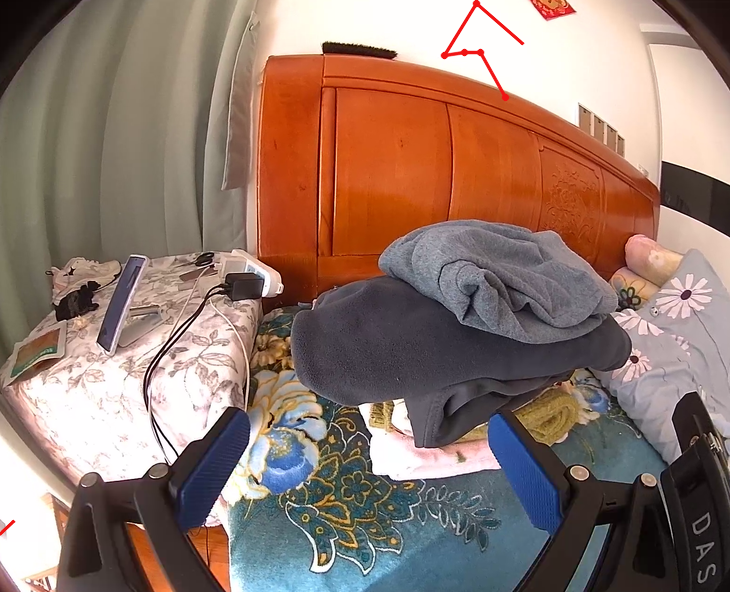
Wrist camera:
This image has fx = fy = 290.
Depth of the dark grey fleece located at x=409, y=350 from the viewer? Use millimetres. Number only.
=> 209
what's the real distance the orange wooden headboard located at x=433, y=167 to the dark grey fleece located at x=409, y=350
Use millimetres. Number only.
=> 519
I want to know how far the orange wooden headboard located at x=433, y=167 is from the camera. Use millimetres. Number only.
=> 591
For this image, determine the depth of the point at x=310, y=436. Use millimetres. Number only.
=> 327
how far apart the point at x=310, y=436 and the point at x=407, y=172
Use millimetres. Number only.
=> 537
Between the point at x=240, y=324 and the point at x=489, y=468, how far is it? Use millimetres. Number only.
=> 411
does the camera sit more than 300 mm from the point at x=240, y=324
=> yes
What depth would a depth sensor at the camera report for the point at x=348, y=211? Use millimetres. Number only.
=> 596
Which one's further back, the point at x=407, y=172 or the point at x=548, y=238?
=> point at x=407, y=172
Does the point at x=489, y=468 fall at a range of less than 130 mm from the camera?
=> no
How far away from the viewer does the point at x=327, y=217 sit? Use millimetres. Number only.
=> 594
